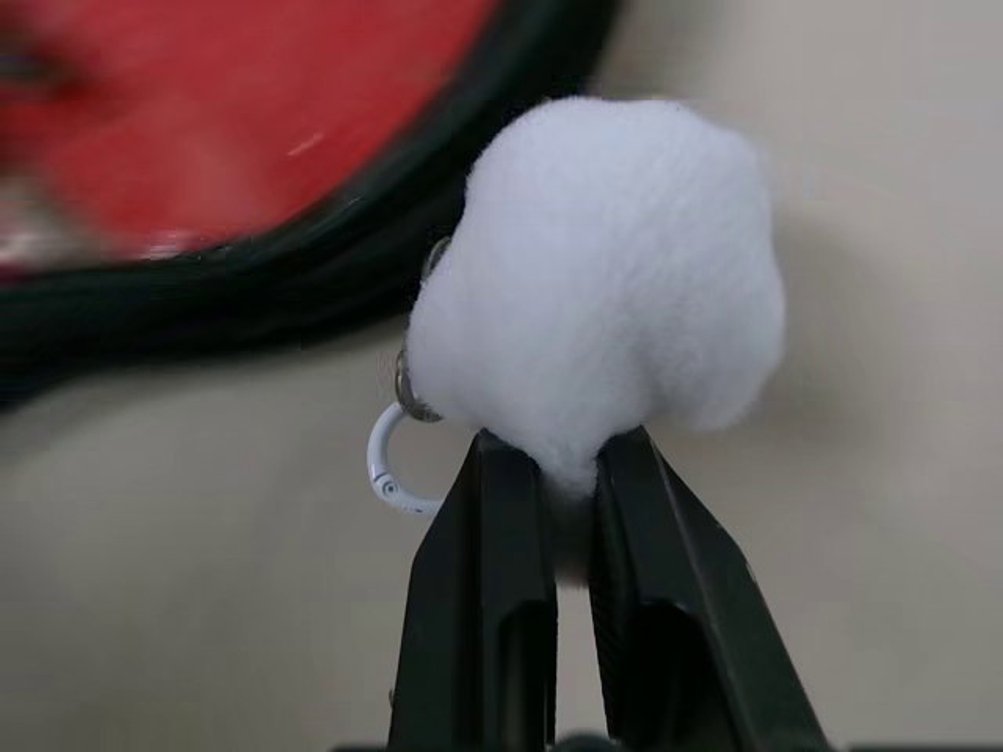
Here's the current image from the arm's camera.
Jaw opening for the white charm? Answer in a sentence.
That'd be about 4.5 cm.
